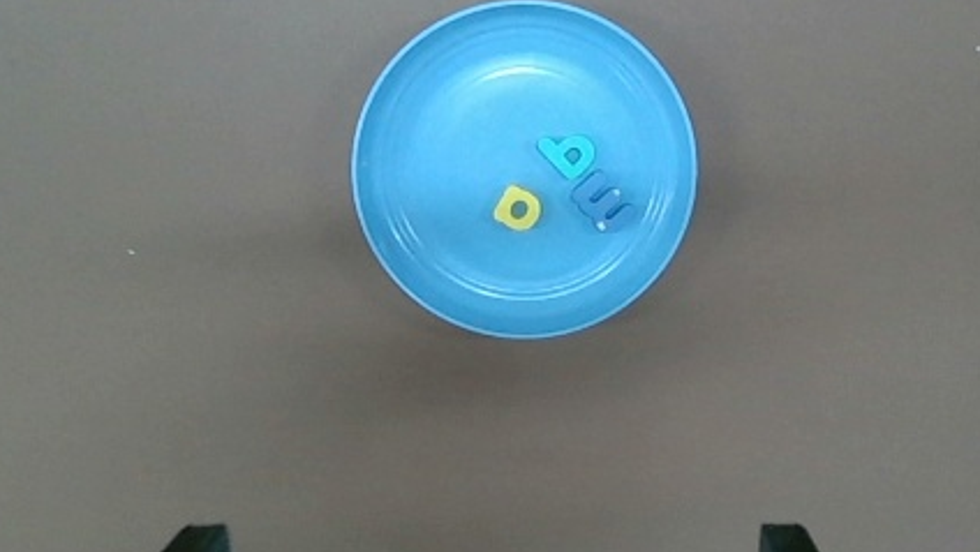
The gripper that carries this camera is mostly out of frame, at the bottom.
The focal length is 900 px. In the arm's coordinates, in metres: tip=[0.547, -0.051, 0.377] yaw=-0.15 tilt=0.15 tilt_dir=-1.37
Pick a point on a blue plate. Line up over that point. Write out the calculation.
Blue plate: pixel (525, 148)
Spot straight below the gripper: (503, 167)
Error right in the image: about 0.013 m
Error up in the image: about 0.010 m
Image right, in the arm's axes = (cos(yaw), sin(yaw)) = (cos(-0.15), sin(-0.15)) = (0.989, -0.149)
Image up, in the arm's axes = (-sin(yaw), cos(yaw)) = (0.149, 0.989)
Move = error right * image right + error up * image up = 0.013 * (0.989, -0.149) + 0.010 * (0.149, 0.989) = (0.014, 0.008) m
Goal = tip + move = (0.547, -0.051) + (0.014, 0.008) = (0.561, -0.043) m
Length of the move = sqrt(0.014^2 + 0.008^2) = 0.016 m
Lined up before moving (within 0.02 m)? 0.016 < 0.02, so yes
